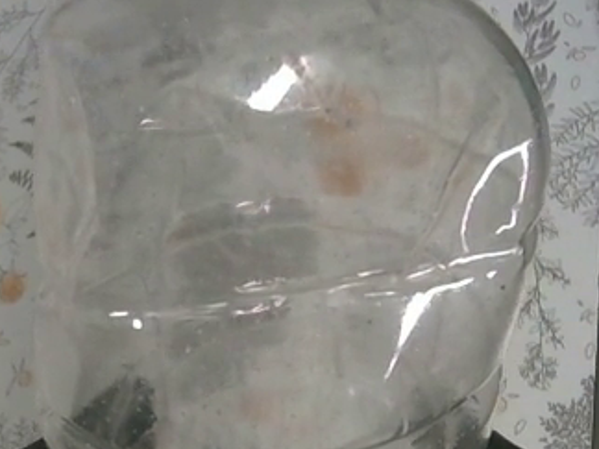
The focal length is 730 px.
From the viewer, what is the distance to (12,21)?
50.3cm

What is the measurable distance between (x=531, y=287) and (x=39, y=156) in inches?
11.87

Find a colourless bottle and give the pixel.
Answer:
(283, 270)

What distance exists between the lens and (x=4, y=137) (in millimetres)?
471

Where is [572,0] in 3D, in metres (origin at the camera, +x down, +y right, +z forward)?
(-0.124, 0.152, 0.425)

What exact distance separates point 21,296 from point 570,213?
1.032 ft

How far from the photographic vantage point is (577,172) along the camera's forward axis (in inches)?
15.32

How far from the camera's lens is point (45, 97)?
47.1 cm

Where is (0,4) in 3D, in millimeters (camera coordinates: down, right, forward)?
(-151, -206, 510)

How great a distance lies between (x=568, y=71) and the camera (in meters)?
0.411

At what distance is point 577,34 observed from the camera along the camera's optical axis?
41.7cm

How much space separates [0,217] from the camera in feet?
1.476

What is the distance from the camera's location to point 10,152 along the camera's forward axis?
1.527 feet

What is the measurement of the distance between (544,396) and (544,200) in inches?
4.05

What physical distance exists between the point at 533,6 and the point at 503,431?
24.0cm
